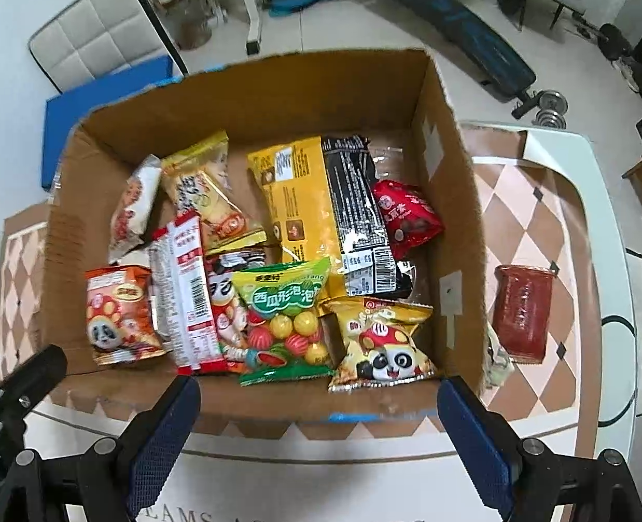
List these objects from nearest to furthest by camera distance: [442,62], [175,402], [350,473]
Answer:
[175,402] → [350,473] → [442,62]

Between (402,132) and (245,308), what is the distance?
228mm

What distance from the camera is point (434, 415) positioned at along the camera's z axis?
246 mm

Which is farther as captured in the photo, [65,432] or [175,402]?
[65,432]

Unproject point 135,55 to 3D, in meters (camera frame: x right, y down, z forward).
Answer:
(-0.522, -0.607, 0.663)

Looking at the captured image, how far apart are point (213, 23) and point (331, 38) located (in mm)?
745

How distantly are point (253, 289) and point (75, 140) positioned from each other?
0.245m

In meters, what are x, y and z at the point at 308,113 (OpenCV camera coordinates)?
(-0.011, -0.139, 0.281)

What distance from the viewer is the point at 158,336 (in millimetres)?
243

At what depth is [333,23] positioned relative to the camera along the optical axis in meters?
1.342

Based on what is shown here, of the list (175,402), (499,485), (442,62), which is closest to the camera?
(499,485)

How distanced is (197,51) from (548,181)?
71.07 inches

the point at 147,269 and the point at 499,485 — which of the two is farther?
the point at 147,269

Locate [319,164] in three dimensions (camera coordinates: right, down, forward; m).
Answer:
(-0.001, -0.081, 0.259)

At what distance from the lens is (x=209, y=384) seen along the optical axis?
0.731ft

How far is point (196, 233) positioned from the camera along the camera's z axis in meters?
0.250

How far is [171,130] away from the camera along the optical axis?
0.279m

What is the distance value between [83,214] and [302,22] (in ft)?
5.486

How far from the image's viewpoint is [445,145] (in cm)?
20.6

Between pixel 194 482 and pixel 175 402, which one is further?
pixel 194 482

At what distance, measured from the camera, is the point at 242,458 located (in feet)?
0.828

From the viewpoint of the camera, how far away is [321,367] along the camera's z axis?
22.2 cm

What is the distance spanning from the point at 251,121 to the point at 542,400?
0.391 meters
